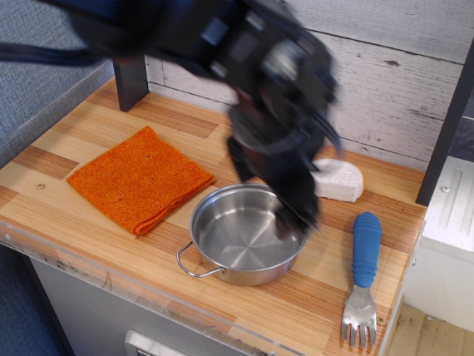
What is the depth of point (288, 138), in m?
0.275
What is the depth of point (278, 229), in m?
0.344
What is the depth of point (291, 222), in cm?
31.9
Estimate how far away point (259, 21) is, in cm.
18.6
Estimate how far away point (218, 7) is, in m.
0.177
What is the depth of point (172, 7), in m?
0.146
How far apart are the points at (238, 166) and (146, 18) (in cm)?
22.4
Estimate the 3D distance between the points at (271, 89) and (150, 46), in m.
0.080
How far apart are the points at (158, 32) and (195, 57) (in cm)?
4.5
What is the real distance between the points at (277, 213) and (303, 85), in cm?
10.5
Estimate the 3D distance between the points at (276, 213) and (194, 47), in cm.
15.7
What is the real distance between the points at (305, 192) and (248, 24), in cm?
14.2
